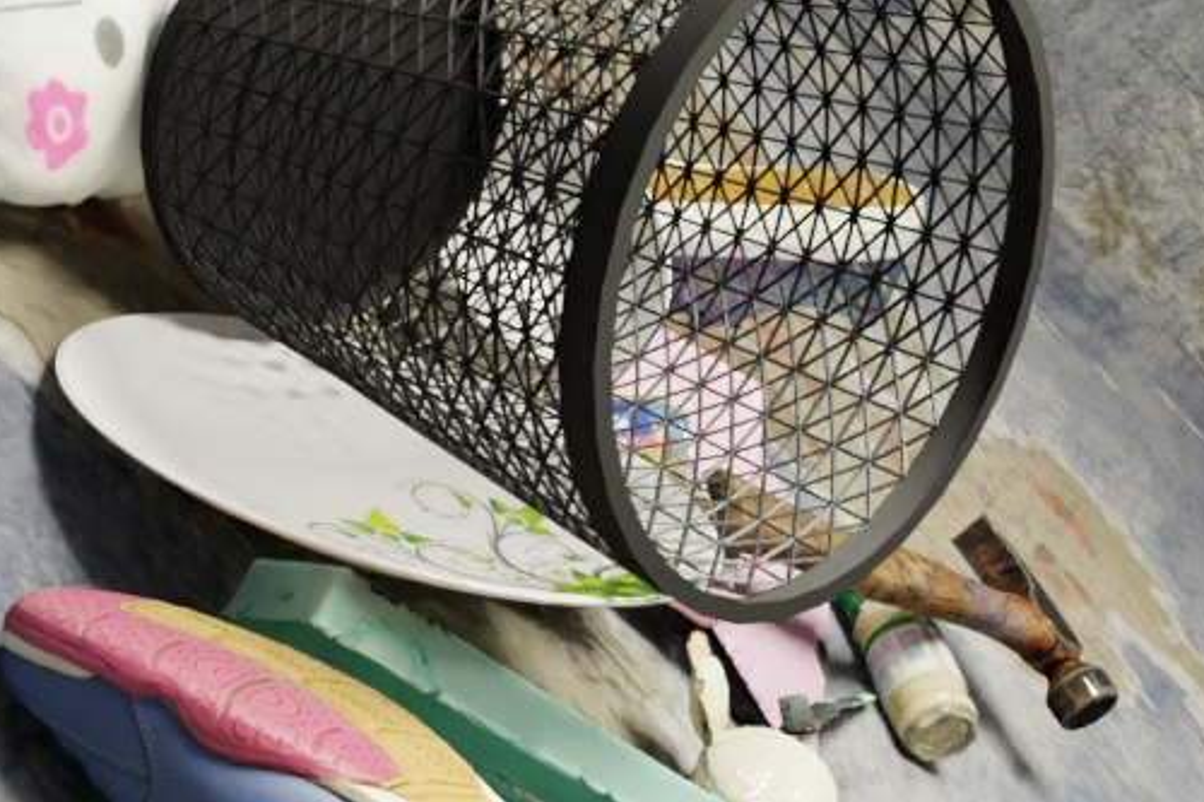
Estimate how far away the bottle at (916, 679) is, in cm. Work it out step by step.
Endpoints: (854, 595), (932, 763)
Physical span ≈ 8.9 cm
Span in the image = √((932 − 854)² + (763 − 595)²) = 185 px
Focal length ≈ 2210 px
Depth = focal length × physical span ÷ span in the image = 2210 × 8.9 ÷ 185 = 106.3 cm
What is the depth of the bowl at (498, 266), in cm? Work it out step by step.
Endpoints: (556, 181), (450, 364)
Physical span ≈ 9.4 cm
Span in the image = √((556 − 450)² + (364 − 181)²) = 211 px
Depth = focal length × physical span ÷ span in the image = 2210 × 9.4 ÷ 211 = 98.5 cm
